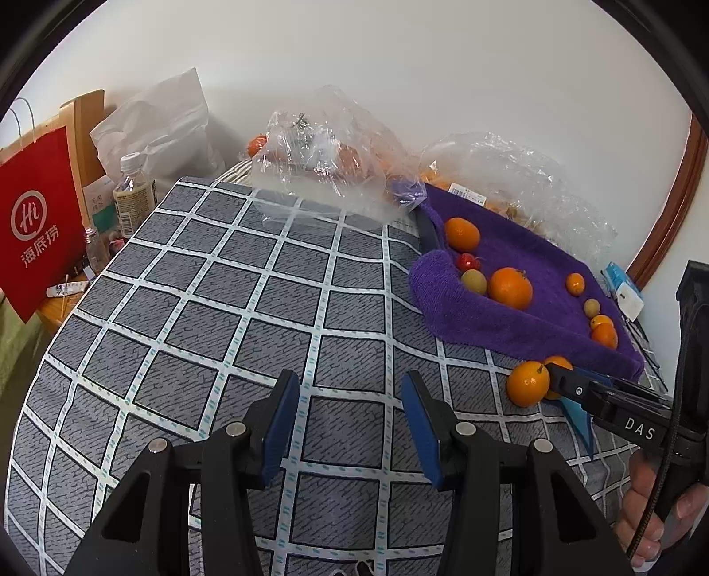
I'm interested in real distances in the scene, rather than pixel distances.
(1) Between point column 190, row 138 and point column 480, row 173, how far is it?
Solution: 45.5 cm
(2) closer one? point column 399, row 471 / point column 537, row 415
Solution: point column 399, row 471
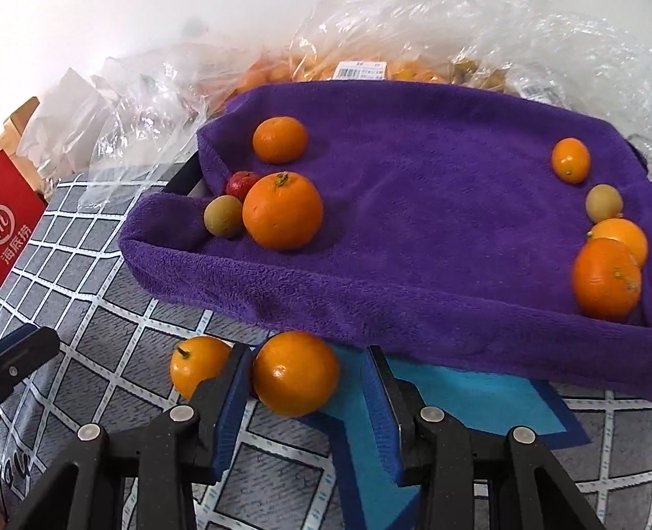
(3) Between point column 526, row 254 and point column 404, row 94, how far is it?
Solution: 16.4 cm
(4) closer one? point column 420, row 343 / point column 413, row 152
Solution: point column 420, row 343
